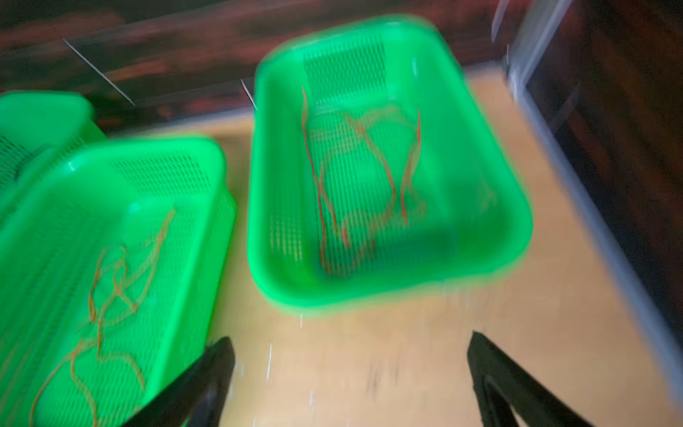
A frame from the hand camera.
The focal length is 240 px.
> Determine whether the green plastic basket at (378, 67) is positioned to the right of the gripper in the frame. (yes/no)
yes
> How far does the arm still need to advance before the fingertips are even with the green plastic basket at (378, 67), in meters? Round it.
0.40 meters
